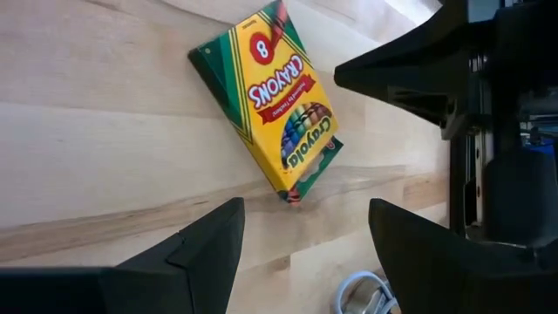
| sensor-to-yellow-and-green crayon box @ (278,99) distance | 17 centimetres |
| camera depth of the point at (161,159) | 13 centimetres |
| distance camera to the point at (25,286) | 4 centimetres |
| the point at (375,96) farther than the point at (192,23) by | 3 centimetres |
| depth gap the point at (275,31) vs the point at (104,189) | 5 centimetres |
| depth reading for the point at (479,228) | 13 centimetres |
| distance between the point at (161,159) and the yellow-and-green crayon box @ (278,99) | 7 centimetres |
